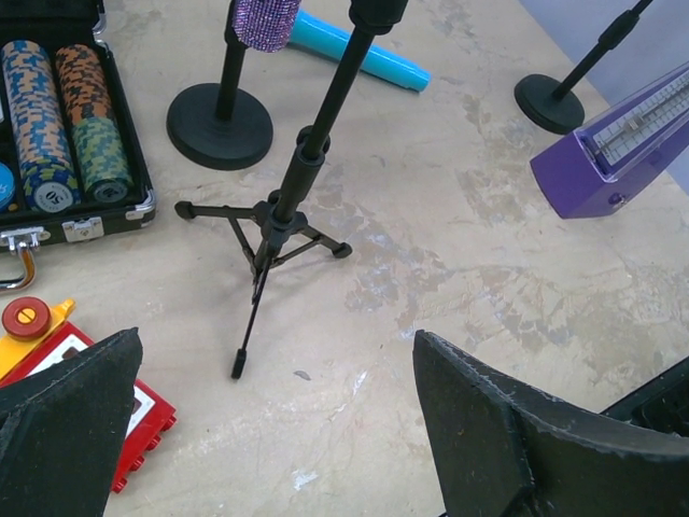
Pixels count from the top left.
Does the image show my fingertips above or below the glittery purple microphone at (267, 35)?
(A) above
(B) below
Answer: B
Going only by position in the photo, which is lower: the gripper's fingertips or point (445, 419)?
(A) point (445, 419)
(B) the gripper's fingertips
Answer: A
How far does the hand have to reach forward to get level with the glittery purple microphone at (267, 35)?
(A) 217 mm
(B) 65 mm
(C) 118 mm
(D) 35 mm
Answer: A
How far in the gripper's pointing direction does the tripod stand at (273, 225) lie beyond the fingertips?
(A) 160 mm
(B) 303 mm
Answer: A
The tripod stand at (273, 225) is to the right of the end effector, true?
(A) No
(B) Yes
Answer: A
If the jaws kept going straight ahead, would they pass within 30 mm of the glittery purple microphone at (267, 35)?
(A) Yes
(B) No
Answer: A
